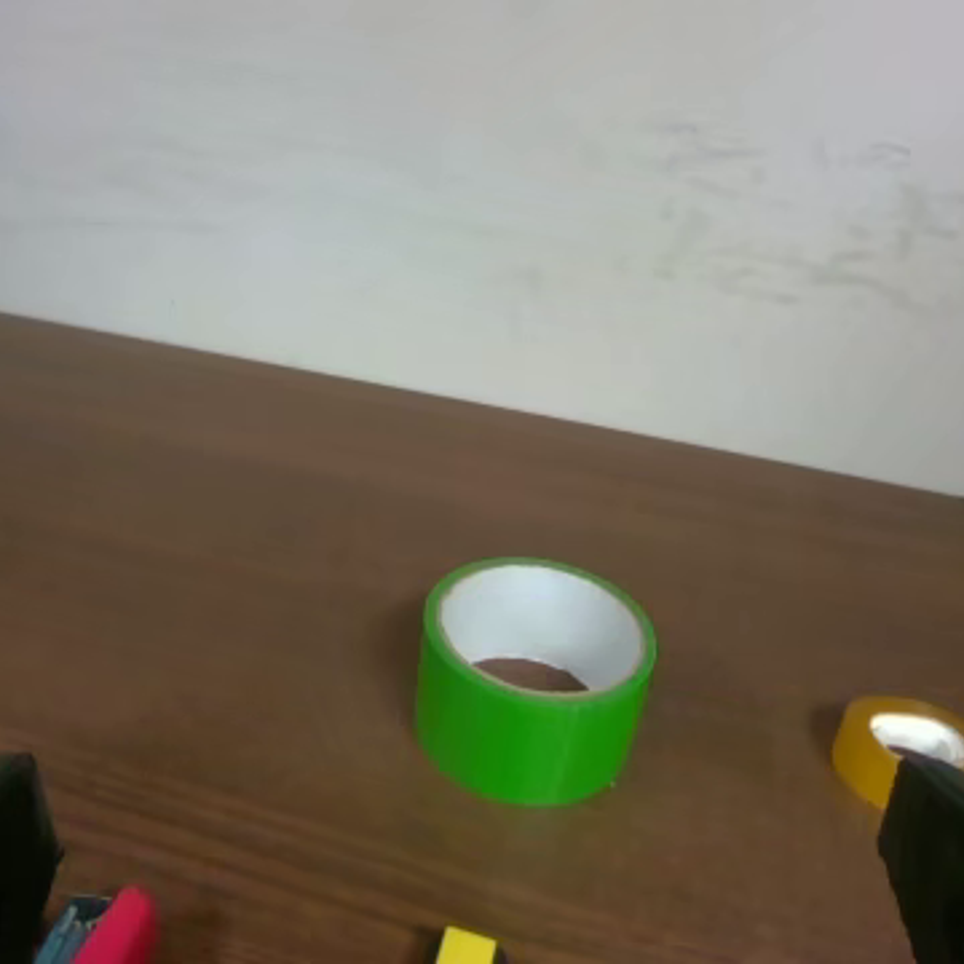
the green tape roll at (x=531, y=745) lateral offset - Right: 0.019 m
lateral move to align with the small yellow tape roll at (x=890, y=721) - Right: 0.171 m
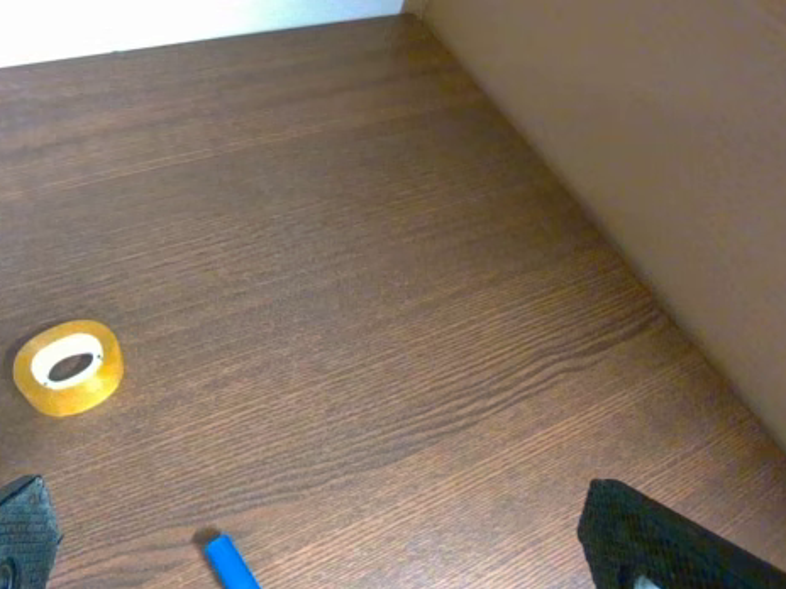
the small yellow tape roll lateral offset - Left: 0.147 m
